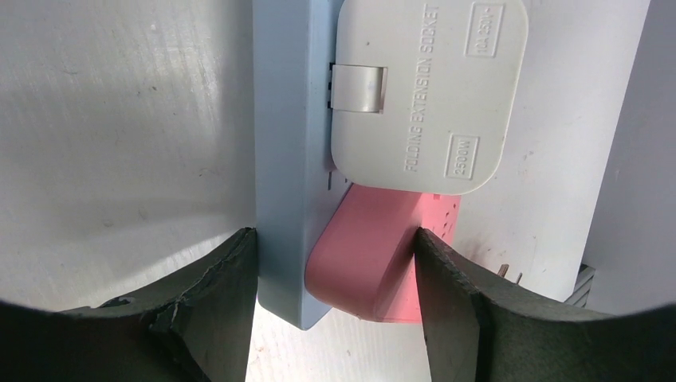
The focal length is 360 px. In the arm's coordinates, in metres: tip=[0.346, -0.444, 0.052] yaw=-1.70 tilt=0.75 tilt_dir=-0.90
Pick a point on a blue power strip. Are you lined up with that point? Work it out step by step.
Blue power strip: pixel (301, 186)
Where the gripper would land if it went straight down: (337, 239)
Error right in the picture ~ -0.016 m
Error up in the picture ~ 0.027 m
Picture right, in the arm's axes = (cos(yaw), sin(yaw)) = (cos(-1.70), sin(-1.70)) = (-0.129, -0.992)
Picture up, in the arm's axes = (-sin(yaw), cos(yaw)) = (0.992, -0.129)
Move = error right * picture right + error up * picture up = -0.016 * (-0.129, -0.992) + 0.027 * (0.992, -0.129) = (0.029, 0.012) m
Target = tip + move = (0.346, -0.444) + (0.029, 0.012) = (0.375, -0.432) m
Length of the move = sqrt(0.029**2 + 0.012**2) = 0.031 m
Lined up (within 0.02 m)? 0.031 >= 0.02, so no
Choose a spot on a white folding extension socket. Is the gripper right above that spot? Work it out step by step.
White folding extension socket: pixel (430, 52)
Where the gripper would land if it went straight down: (337, 239)
Error right in the picture ~ 0.014 m
Error up in the picture ~ 0.072 m
Picture right, in the arm's axes = (cos(yaw), sin(yaw)) = (cos(-1.70), sin(-1.70)) = (-0.129, -0.992)
Picture up, in the arm's axes = (-sin(yaw), cos(yaw)) = (0.992, -0.129)
Move = error right * picture right + error up * picture up = 0.014 * (-0.129, -0.992) + 0.072 * (0.992, -0.129) = (0.070, -0.023) m
Target = tip + move = (0.346, -0.444) + (0.070, -0.023) = (0.416, -0.467) m
Length of the move = sqrt(0.070**2 + (-0.023)**2) = 0.074 m
Lined up (within 0.02 m)? 0.074 >= 0.02, so no
